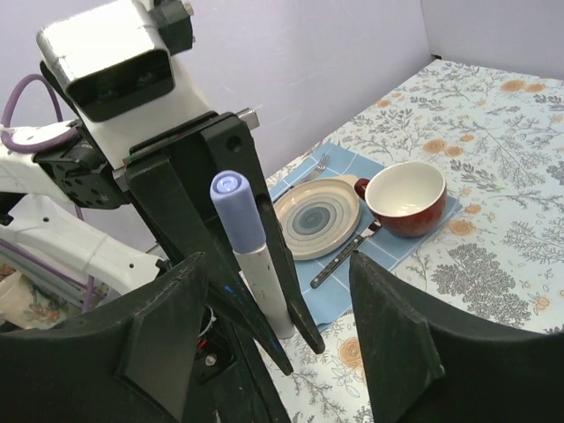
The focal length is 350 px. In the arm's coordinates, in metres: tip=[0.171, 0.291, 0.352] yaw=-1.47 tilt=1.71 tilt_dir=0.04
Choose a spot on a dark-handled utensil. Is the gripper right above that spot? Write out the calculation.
Dark-handled utensil: at (357, 241)
Where the gripper would land: below the image
Gap right in the image ≈ -0.015 m
Gap up in the image ≈ 0.297 m
Image right, in the arm's axes = (cos(yaw), sin(yaw)) = (cos(-1.47), sin(-1.47)) = (0.101, -0.995)
Image up, in the arm's axes = (-sin(yaw), cos(yaw)) = (0.995, 0.101)
Move = gap right × image right + gap up × image up = -0.015 × (0.101, -0.995) + 0.297 × (0.995, 0.101) = (0.294, 0.045) m
New position = tip + move = (0.171, 0.291) + (0.294, 0.045) = (0.465, 0.336) m
Length of the move = √(0.294² + 0.045²) = 0.297 m
Lined up (within 0.02 m)? 0.297 ≥ 0.02, so no
